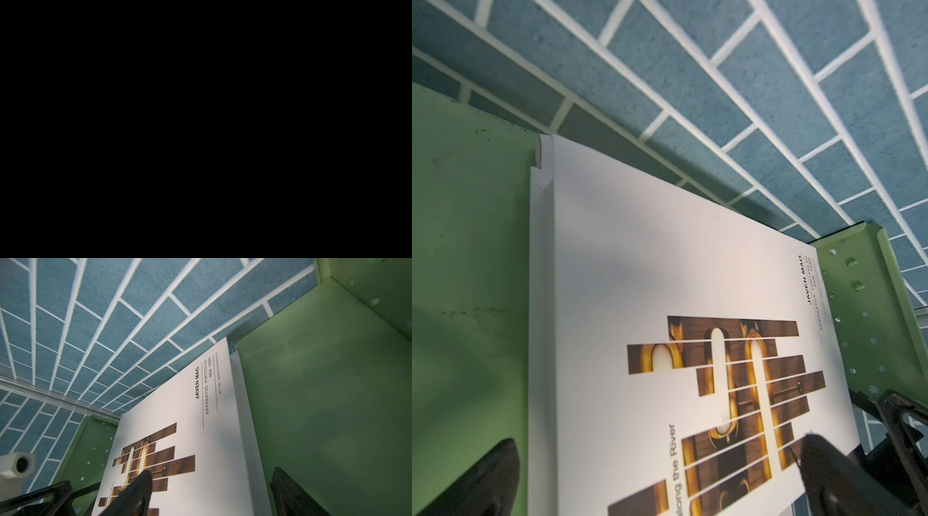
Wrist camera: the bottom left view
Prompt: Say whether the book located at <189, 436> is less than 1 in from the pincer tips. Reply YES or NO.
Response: NO.

